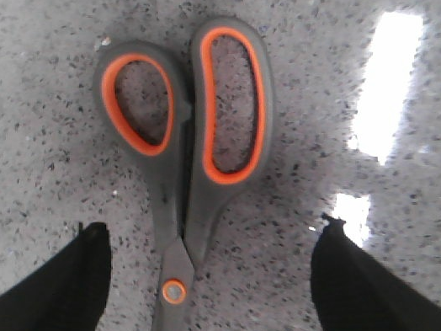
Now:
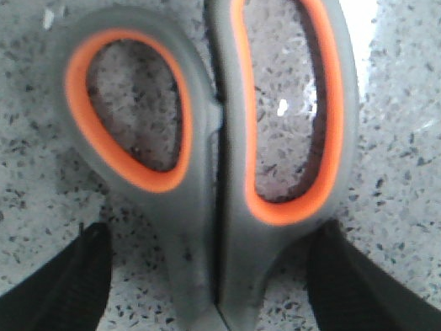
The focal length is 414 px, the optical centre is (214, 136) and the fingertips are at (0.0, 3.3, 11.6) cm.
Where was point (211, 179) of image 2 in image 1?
[185, 153]
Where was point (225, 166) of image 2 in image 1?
[193, 143]
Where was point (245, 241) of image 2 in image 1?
[201, 192]
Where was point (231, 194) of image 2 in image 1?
[195, 161]
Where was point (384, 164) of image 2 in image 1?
[298, 154]
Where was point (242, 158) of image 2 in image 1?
[203, 138]
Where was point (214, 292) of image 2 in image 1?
[181, 229]
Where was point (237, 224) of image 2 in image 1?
[196, 181]
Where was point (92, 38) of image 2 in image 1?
[120, 57]
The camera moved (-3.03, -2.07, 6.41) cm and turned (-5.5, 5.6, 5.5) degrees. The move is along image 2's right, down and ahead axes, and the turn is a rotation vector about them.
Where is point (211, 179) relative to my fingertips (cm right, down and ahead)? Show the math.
In image 1: (185, 153)
Lens distortion: small
Corrected for the turn = (185, 153) rotated by (5.5, -5.6, -5.5) degrees = (144, 118)
Disparity in x = 144 - 211 = -67 px
Pixels from centre = 144 - 214 = -70 px
Depth = (focal length * move right - pixels from centre * move ahead) / disparity = (414 * (-3.03) - (-70) * 6.41) / (-67) = (-1254.42 - (-448.7)) / (-67) = -805.72 / (-67) = 12.0 cm
Right of the camera = (x - centre x) * depth / focal length = (211 - 214) * 12.0 / 414 = -0.1 cm
Down from the camera = (y - centre y) * depth / focal length = (179 - 136) * 12.0 / 414 = 1.2 cm
From the fingertips = (right, down, depth) - fingertips = (-0.1, 1.2, 12.0) - (0.0, 3.3, 11.6) = (-0.1, -2.1, 0.4) cm
If I closed now, would that point be between the fingertips? maybe
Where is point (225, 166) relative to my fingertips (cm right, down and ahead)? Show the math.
In image 1: (193, 143)
Lens distortion: small
Corrected for the turn = (193, 143) rotated by (5.5, -5.6, -5.5) degrees = (151, 107)
Disparity in x = 151 - 225 = -74 px
Pixels from centre = 151 - 214 = -63 px
Depth = (focal length * move right - pixels from centre * move ahead) / disparity = (414 * (-3.03) - (-63) * 6.41) / (-74) = (-1254.42 - (-403.83)) / (-74) = -850.59 / (-74) = 11.5 cm
Right of the camera = (x - centre x) * depth / focal length = (225 - 214) * 11.5 / 414 = 0.3 cm
Down from the camera = (y - centre y) * depth / focal length = (166 - 136) * 11.5 / 414 = 0.8 cm
From the fingertips = (right, down, depth) - fingertips = (0.3, 0.8, 11.5) - (0.0, 3.3, 11.6) = (0.3, -2.5, -0.1) cm
If I closed now, would that point be between the fingertips? no
